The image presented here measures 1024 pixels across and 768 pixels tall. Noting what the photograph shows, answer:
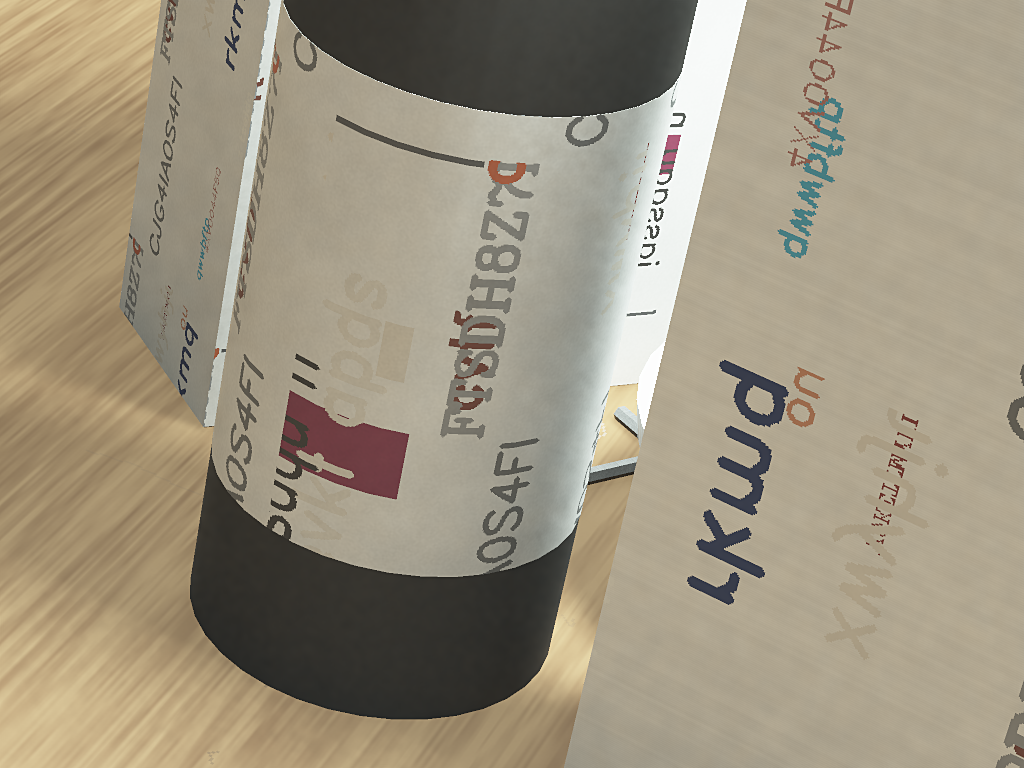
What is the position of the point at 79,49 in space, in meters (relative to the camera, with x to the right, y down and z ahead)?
(-0.137, -0.106, 0.992)

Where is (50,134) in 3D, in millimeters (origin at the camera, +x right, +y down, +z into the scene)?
(-138, -75, 938)

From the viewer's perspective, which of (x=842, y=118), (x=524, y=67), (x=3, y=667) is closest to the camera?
(x=842, y=118)

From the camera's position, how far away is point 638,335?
0.861 meters

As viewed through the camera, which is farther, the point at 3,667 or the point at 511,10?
the point at 3,667

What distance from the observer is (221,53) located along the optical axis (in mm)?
778

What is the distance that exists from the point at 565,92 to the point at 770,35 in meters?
0.058

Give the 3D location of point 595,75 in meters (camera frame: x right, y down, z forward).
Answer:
(0.017, -0.063, 0.641)

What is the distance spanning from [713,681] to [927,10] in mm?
158

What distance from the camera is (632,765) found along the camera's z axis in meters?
0.679

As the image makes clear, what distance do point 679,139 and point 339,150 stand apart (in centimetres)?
19.5

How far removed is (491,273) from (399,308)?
21 millimetres

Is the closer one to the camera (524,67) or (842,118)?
(842,118)

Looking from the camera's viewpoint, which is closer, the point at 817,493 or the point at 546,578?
the point at 817,493

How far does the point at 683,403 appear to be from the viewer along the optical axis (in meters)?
0.639

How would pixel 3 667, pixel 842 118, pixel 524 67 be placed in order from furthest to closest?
1. pixel 3 667
2. pixel 524 67
3. pixel 842 118

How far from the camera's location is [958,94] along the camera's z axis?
58.2 centimetres

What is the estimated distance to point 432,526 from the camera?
690 mm

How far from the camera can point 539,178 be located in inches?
25.57

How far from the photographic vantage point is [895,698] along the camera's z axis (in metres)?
0.637

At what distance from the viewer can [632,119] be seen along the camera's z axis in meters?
0.656

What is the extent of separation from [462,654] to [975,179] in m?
0.189

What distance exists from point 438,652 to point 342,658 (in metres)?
0.022
